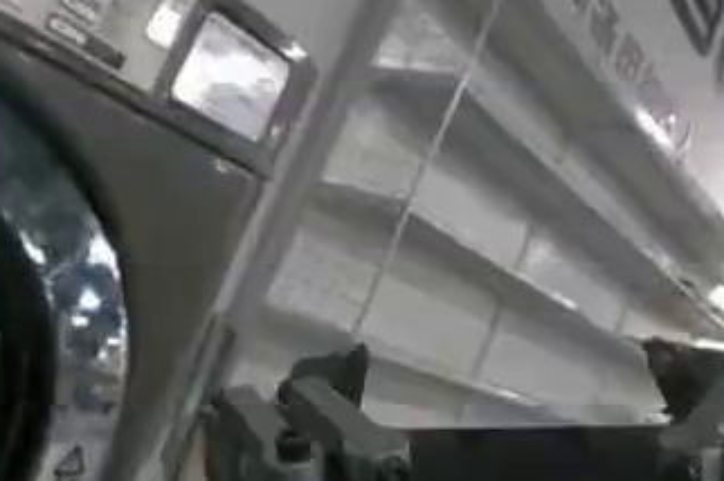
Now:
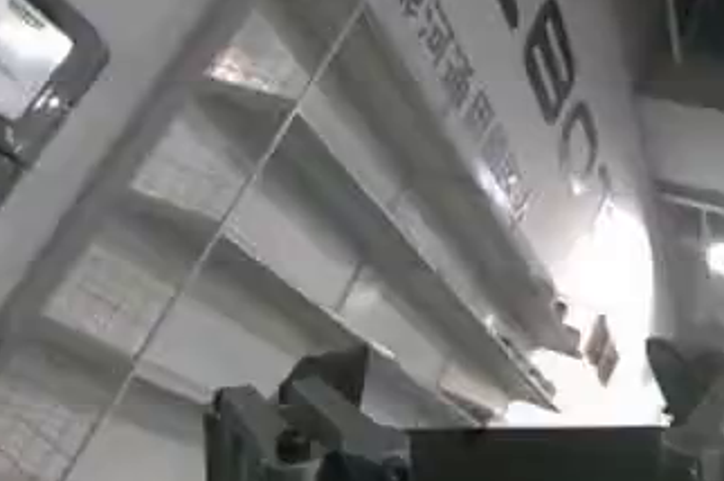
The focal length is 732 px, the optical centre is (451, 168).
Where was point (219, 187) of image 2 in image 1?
[400, 168]
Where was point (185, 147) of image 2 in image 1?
[365, 134]
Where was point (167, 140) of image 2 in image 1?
[348, 130]
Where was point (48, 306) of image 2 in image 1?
[270, 294]
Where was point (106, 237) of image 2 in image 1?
[308, 226]
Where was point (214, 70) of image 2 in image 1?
[380, 59]
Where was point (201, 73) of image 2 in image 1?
[368, 63]
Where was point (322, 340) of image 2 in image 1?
[508, 299]
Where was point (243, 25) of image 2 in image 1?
[400, 12]
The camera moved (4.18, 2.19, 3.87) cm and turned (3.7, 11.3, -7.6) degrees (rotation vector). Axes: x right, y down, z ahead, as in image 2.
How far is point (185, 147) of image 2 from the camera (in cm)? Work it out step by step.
In image 1: (365, 134)
Lens distortion: small
Corrected for the turn = (365, 134) rotated by (-3.7, -11.3, 7.6) degrees = (216, 159)
Disparity in x = 216 - 185 = 31 px
Pixels from centre = 216 - 451 = -235 px
Depth = (focal length * move right - pixels from centre * move ahead) / disparity = (732 * 4.18 - (-235) * 3.87) / 31 = (3059.76 - (-909.45)) / 31 = 3969.21 / 31 = 128.0 cm
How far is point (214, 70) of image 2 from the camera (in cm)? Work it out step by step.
In image 1: (380, 59)
Lens distortion: small
Corrected for the turn = (380, 59) rotated by (-3.7, -11.3, 7.6) degrees = (244, 85)
Disparity in x = 244 - 214 = 30 px
Pixels from centre = 244 - 451 = -207 px
Depth = (focal length * move right - pixels from centre * move ahead) / disparity = (732 * 4.18 - (-207) * 3.87) / 30 = (3059.76 - (-801.09)) / 30 = 3860.85 / 30 = 128.7 cm
